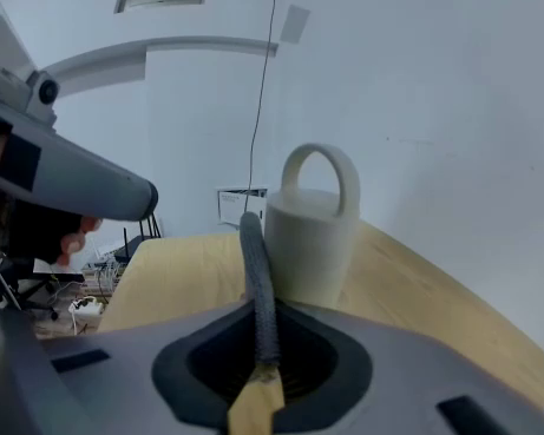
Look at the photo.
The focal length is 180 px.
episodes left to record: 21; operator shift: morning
<question>Tell which is farther away: the white container at <308, 239> or the surface at <250, 100>.</question>
<answer>the surface at <250, 100></answer>
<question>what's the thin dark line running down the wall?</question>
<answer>it looks like a cable hanging down.</answer>
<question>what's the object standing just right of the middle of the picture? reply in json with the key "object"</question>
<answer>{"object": "white container with a loop handle on top"}</answer>
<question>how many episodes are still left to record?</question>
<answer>21 episodes</answer>
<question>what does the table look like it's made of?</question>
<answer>it looks like it's made of light-coloured wood.</answer>
